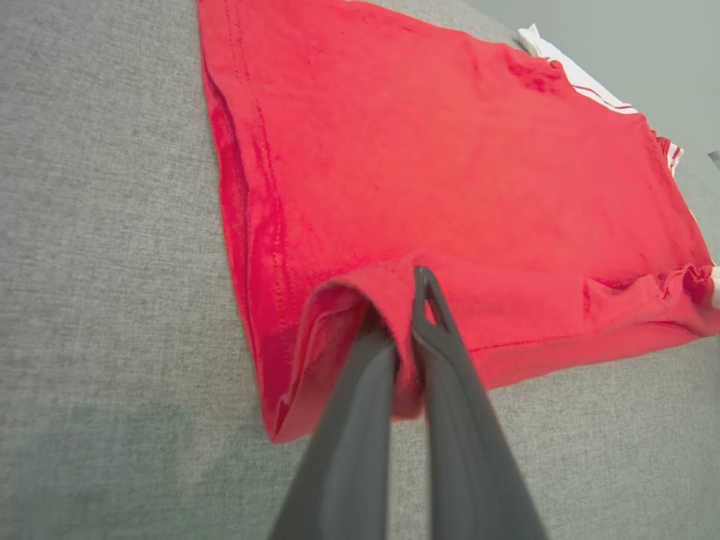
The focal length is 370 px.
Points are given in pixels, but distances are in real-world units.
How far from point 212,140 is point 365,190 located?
0.068 meters

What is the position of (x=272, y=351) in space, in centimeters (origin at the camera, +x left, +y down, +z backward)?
(3.1, 2.9, -13.7)

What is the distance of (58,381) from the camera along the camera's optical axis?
0.378 feet

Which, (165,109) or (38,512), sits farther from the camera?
(165,109)

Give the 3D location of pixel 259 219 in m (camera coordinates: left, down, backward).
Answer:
(0.039, -0.020, -0.147)

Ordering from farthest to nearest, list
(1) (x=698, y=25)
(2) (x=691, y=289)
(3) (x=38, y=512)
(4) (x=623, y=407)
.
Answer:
(1) (x=698, y=25) > (2) (x=691, y=289) > (4) (x=623, y=407) > (3) (x=38, y=512)

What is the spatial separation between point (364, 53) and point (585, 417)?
241 mm

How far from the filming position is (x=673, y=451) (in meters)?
0.222

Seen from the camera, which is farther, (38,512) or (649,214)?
(649,214)

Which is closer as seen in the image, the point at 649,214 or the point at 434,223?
the point at 434,223

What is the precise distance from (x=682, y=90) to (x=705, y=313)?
79.8cm

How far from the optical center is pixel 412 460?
5.90 inches

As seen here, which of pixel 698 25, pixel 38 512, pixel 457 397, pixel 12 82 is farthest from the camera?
pixel 698 25

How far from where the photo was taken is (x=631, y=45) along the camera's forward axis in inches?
25.12

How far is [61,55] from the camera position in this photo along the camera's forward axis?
0.460 ft

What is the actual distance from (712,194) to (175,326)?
58.5 centimetres

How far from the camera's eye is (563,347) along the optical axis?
187 millimetres

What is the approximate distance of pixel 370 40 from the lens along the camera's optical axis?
0.212 metres

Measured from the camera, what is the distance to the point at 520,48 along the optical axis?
0.308 meters

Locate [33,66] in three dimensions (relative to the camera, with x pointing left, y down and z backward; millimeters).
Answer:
(118, -74, -135)

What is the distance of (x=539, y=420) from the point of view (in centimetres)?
18.0

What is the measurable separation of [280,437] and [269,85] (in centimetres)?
14.9

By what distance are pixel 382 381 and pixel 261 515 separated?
9.0cm
